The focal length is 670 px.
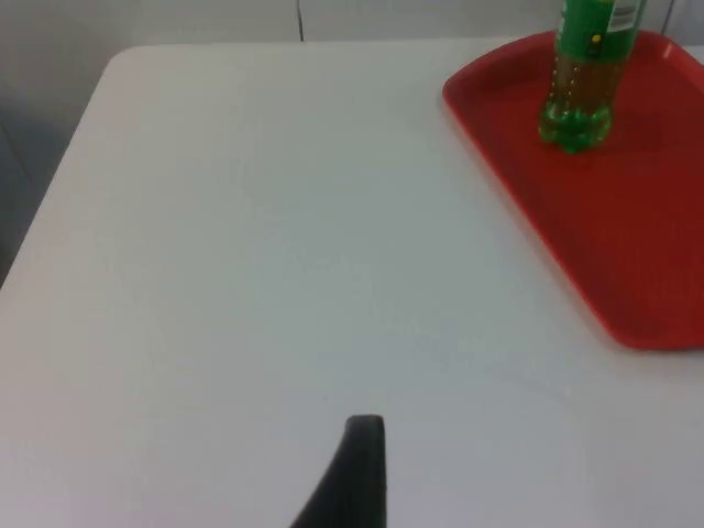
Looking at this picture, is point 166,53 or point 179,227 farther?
point 166,53

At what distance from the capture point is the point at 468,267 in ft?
1.723

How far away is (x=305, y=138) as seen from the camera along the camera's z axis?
0.642 metres

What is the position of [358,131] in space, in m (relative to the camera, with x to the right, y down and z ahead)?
(0.002, -0.139, 0.646)

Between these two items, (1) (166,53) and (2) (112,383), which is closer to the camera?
(2) (112,383)

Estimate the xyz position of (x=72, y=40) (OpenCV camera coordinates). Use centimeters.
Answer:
(-31.5, -26.2, 75.5)

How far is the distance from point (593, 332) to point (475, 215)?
14.1 cm

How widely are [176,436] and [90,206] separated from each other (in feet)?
0.823

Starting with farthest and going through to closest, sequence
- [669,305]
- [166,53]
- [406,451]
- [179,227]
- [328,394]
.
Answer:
[166,53] → [179,227] → [669,305] → [328,394] → [406,451]

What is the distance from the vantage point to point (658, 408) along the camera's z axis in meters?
0.438

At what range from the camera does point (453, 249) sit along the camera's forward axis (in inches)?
21.21

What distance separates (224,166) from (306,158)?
75 millimetres

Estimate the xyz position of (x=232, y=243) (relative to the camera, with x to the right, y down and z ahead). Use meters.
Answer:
(-0.102, -0.027, 0.554)

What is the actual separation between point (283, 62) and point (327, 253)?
0.947 feet

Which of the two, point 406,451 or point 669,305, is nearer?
point 406,451

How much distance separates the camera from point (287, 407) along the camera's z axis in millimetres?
452

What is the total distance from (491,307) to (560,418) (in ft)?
0.320

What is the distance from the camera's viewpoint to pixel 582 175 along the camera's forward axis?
0.588 meters

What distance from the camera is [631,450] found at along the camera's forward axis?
42.0cm

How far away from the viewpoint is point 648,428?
43.0 cm

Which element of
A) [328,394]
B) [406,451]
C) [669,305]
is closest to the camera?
[406,451]

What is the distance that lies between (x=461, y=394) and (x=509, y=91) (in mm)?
353

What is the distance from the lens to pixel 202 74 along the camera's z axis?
72.1 cm
